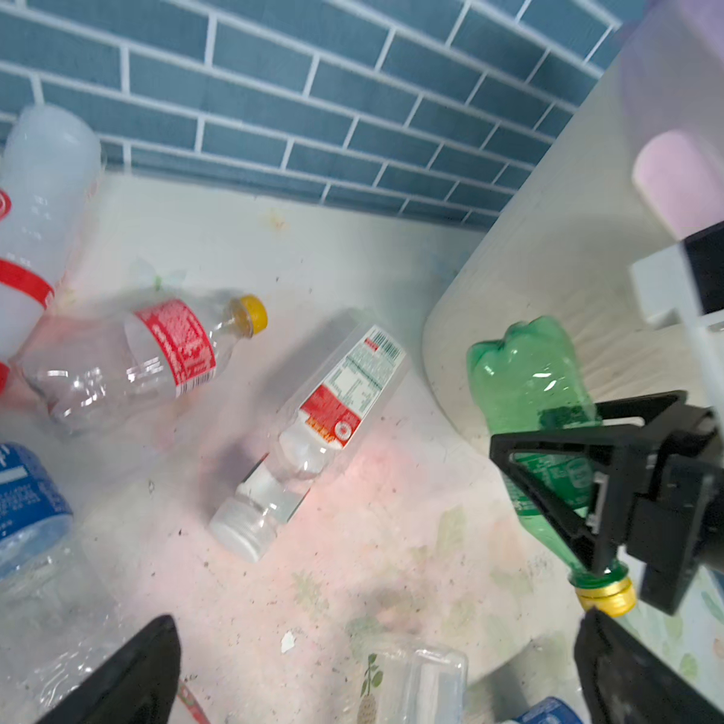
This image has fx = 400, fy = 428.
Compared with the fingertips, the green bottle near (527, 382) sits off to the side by 83 millimeters right.
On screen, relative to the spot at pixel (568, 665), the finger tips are higher.
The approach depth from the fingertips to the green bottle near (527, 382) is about 140 millimeters.
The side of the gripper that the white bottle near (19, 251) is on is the left.
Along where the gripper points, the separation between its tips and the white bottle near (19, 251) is 207 millimeters.
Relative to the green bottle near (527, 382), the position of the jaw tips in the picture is lower.
